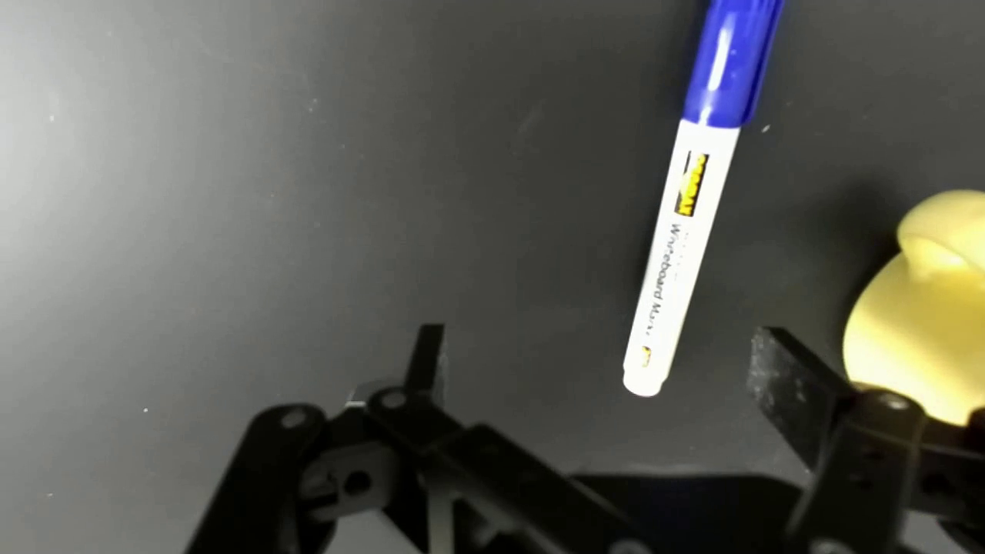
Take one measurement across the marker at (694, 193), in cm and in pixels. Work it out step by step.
Real size ≈ 1.6 cm
Endpoints: (664, 185), (720, 200)
Size in the image = √((720 − 664)² + (200 − 185)²) = 58 px
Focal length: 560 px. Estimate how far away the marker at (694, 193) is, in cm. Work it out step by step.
Distance = focal length × real size ÷ size in the image = 560 × 1.6 ÷ 58 = 15.4 cm
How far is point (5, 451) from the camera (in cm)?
22.6
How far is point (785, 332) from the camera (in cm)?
14.8
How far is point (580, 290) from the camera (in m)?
0.19
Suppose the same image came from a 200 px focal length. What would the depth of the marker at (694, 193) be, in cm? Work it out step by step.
Distance = focal length × real size ÷ size in the image = 200 × 1.6 ÷ 58 = 5.5 cm
